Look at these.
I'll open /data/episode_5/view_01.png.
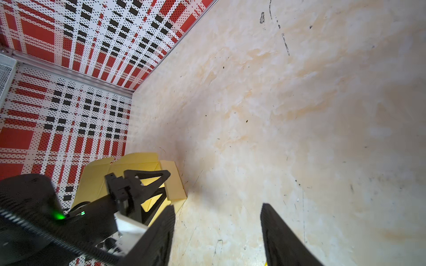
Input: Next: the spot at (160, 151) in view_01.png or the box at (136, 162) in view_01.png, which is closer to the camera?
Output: the box at (136, 162) in view_01.png
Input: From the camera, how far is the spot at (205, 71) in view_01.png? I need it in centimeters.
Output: 36.4 centimeters
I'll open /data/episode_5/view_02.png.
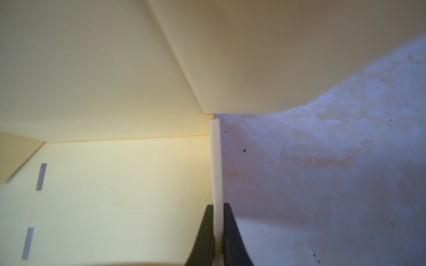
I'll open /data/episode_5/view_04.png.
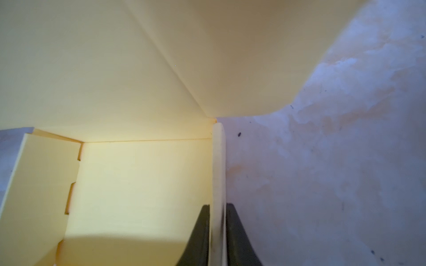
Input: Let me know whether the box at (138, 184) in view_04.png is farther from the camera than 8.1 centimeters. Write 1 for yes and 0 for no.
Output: 1
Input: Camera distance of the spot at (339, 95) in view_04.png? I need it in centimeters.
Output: 12.1 centimeters
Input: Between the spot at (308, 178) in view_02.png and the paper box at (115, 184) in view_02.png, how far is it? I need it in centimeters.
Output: 19.0 centimeters
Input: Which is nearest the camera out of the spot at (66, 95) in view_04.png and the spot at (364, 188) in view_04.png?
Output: the spot at (66, 95) in view_04.png
